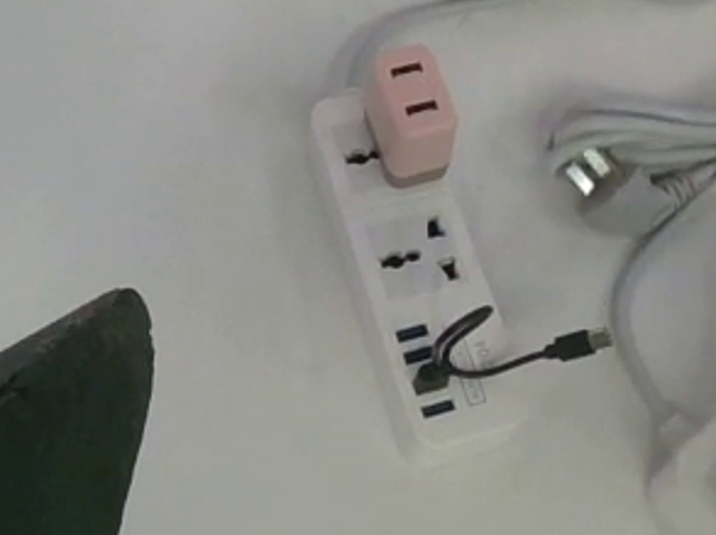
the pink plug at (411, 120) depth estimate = 407mm
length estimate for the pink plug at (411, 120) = 55mm
